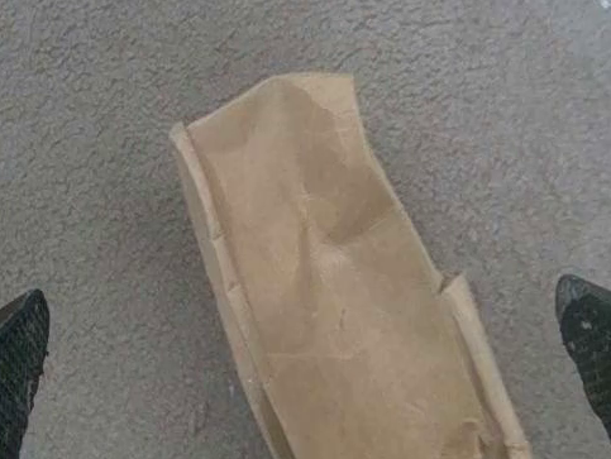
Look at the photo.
Question: Can you measure the paper bag at (371, 393) to pixel (411, 196) (cm)? Tell me briefly.
Answer: A straight line from the paper bag at (371, 393) to pixel (411, 196) would be 8.4cm long.

Question: How far is pixel (411, 196) from where the picture was taken (cm)? Tell me briefly.
Answer: Pixel (411, 196) appears at a camera distance of 24.5cm.

Question: how far past pixel (129, 458) is pixel (367, 66), depth-wise
(in cm) Tell me briefly.
Answer: Seen from the camera, pixel (367, 66) lies further off than pixel (129, 458) by about 4.9cm.

Question: Determine whether the paper bag at (371, 393) is positioned at a distance of less than 10cm from the camera. Answer yes or no.
Answer: no

Question: What's the distance to pixel (597, 110) from the camera position (cm)? Tell me briefly.
Answer: The depth of pixel (597, 110) is 26.4cm.

Question: What is the depth value of pixel (443, 344) (cm)? Tell me briefly.
Answer: In camera coordinates, pixel (443, 344) has a depth of 18.3cm.

Question: Where along the depth axis is pixel (75, 103), counting from the camera (cm)? Tell me briefly.
Answer: The camera is separated from pixel (75, 103) by 24.0cm.

